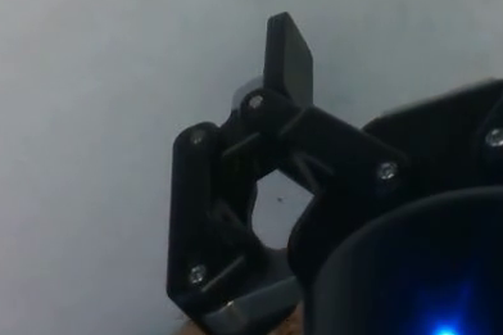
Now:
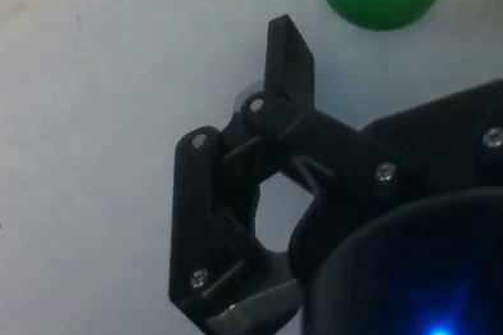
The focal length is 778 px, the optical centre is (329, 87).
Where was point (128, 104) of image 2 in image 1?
[33, 47]
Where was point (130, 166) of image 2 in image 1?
[33, 105]
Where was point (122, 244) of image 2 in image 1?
[24, 180]
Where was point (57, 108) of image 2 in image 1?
out of view
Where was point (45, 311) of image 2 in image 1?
out of view
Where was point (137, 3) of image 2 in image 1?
out of view
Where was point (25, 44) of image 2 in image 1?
out of view
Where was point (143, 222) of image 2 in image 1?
[44, 159]
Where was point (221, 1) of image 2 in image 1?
out of view
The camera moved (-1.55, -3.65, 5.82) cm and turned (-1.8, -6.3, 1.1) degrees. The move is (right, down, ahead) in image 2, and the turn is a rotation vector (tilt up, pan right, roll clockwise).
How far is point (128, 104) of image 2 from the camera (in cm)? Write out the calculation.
Match in image 1: (33, 47)
Lens distortion: small
Corrected for the turn = (33, 47) rotated by (1.8, 6.3, -1.1) degrees = (126, 29)
Disparity in y = 29 - 104 = -75 px
Pixels from centre = 29 - 87 = -58 px
Depth = (focal length * move down - pixels from centre * move ahead) / disparity = (778 * (-3.65) - (-58) * 5.82) / (-75) = (-2839.7 - (-337.56)) / (-75) = -2502.14 / (-75) = 33.4 cm
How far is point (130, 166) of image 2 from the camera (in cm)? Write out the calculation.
Match in image 1: (33, 105)
Lens distortion: small
Corrected for the turn = (33, 105) rotated by (1.8, 6.3, -1.1) degrees = (128, 85)
Disparity in y = 85 - 166 = -81 px
Pixels from centre = 85 - 87 = -2 px
Depth = (focal length * move down - pixels from centre * move ahead) / disparity = (778 * (-3.65) - (-2) * 5.82) / (-81) = (-2839.7 - (-11.64)) / (-81) = -2828.06 / (-81) = 34.9 cm
